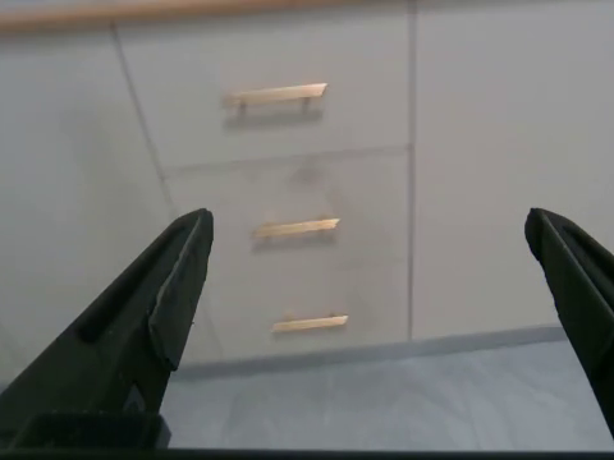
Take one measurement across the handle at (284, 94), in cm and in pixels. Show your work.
Real span ≈ 15.3 cm
Edges: (224, 101), (325, 90)
Span in the image = √((325 - 224)² + (101 - 90)²) = 102 px
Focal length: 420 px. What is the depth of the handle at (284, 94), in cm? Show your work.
Depth = focal length · real span / span in the image = 420 · 15.3 / 102 = 63.0 cm
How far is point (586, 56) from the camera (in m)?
0.650
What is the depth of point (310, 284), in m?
0.844
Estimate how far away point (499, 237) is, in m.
0.832
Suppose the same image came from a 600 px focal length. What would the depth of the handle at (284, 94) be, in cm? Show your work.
Depth = focal length · real span / span in the image = 600 · 15.3 / 102 = 90.0 cm
